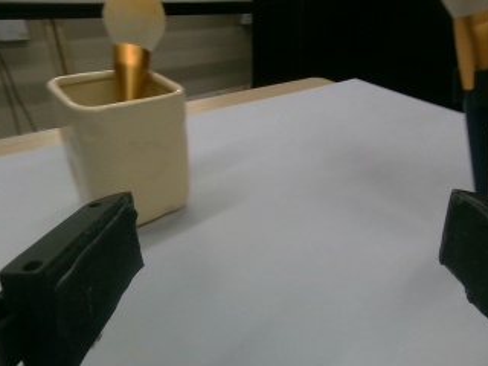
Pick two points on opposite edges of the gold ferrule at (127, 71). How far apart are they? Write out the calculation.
Real size ≈ 2.4 cm
Edge pixels: (115, 71), (147, 71)
Size in the image = 147 − 115 = 32 px
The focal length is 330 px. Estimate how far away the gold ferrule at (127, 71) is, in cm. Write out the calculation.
Depth = focal length × real size / size in the image = 330 × 2.4 / 32 = 24.8 cm
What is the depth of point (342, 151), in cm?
42.0
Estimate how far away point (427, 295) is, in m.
0.238
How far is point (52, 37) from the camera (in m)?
1.229
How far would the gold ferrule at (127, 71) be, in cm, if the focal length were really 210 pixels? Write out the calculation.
Depth = focal length × real size / size in the image = 210 × 2.4 / 32 = 15.8 cm
